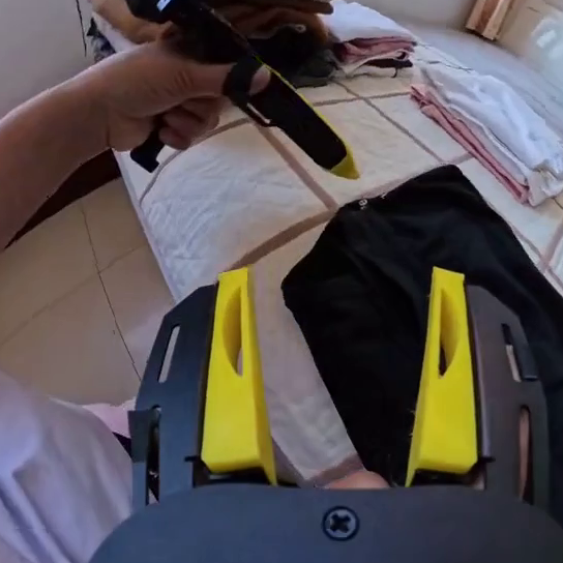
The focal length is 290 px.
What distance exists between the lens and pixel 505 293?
22.5cm

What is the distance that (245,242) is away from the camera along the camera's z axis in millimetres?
272

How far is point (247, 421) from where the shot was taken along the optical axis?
0.219ft

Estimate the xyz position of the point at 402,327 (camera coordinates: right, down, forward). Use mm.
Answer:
(96, 36, 216)

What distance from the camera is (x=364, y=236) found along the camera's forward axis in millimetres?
255

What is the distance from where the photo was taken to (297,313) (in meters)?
0.231

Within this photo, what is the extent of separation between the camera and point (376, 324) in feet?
0.715

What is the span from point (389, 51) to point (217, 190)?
0.439 meters

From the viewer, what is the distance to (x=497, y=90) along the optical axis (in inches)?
15.81

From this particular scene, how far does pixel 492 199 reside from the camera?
315 mm

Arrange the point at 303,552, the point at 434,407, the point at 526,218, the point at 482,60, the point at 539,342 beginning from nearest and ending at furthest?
the point at 303,552, the point at 434,407, the point at 539,342, the point at 526,218, the point at 482,60

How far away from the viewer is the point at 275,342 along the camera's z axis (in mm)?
241

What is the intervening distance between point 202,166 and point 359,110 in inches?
9.91

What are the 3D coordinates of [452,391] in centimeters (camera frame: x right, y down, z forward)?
(4.3, 2.8, 6.2)

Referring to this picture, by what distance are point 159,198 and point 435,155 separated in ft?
1.197

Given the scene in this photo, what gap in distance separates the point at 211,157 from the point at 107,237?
36.66 inches

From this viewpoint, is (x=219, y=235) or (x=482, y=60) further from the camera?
(x=482, y=60)

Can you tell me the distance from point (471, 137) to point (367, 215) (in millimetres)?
289

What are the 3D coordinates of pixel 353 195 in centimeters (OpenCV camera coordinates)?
(7.2, -9.2, 29.1)

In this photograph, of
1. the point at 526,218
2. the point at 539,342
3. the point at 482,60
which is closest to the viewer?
the point at 539,342

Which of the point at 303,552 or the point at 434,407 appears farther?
the point at 434,407

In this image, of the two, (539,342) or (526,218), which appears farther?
(526,218)

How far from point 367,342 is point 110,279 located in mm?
1010
